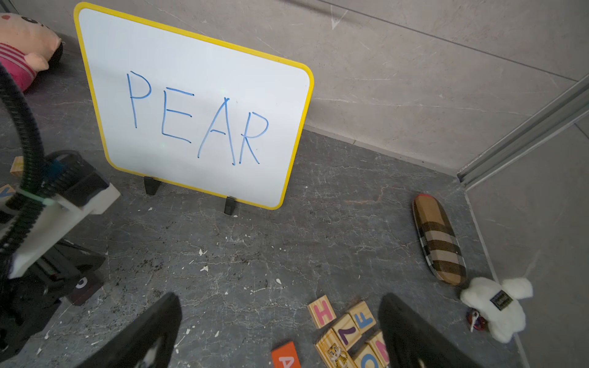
Question: To widen the gripper's gap from the block at <322, 312>, is a move to the left or to the right needed?
Answer: left

Question: Relative to the whiteboard at <201, 104>, is the gripper on the right or the left in this photo?
Answer: right

Question: Moving the whiteboard at <201, 104> toward the block at <322, 312>: up or down, as seen in the picture?
Answer: down

